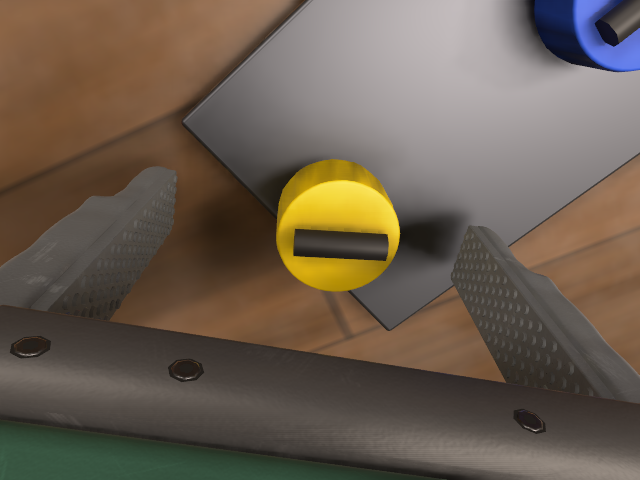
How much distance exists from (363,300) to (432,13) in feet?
0.386

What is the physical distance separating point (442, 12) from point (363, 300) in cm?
11.9

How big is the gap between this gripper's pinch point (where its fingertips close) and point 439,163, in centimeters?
5.3

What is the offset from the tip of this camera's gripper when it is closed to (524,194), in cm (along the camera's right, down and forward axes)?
(8.4, -1.4, 1.3)

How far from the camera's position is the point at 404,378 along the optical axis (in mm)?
75

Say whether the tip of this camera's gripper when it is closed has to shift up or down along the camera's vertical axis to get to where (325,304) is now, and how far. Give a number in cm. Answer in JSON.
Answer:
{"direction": "down", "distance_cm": 3.6}

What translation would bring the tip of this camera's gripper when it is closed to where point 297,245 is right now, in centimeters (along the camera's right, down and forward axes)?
(-0.8, 0.7, -2.3)

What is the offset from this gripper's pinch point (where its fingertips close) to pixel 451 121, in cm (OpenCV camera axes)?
(5.0, -4.0, -0.2)

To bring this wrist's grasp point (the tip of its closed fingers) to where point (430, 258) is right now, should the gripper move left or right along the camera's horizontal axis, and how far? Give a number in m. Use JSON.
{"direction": "right", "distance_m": 0.047}

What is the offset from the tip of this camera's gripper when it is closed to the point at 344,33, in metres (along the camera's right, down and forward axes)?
(0.008, -0.067, -0.017)

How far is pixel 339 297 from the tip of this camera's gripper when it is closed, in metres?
0.055

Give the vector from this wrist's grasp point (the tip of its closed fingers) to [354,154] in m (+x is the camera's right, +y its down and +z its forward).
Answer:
(0.013, -0.028, 0.001)

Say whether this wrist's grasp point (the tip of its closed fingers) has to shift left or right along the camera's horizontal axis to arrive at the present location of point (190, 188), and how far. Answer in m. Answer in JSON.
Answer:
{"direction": "left", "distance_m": 0.054}

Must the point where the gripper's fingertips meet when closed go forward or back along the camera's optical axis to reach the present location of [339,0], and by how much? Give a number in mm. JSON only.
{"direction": "back", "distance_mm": 22}

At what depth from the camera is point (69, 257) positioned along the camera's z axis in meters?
0.107

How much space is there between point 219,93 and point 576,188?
0.147 metres

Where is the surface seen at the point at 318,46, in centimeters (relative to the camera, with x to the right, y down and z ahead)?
(-0.1, -6.8, 16.9)

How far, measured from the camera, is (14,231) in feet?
0.671

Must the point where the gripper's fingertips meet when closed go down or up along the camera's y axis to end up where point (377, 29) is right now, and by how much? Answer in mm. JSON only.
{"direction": "up", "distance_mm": 68}

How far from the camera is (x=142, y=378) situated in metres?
0.064
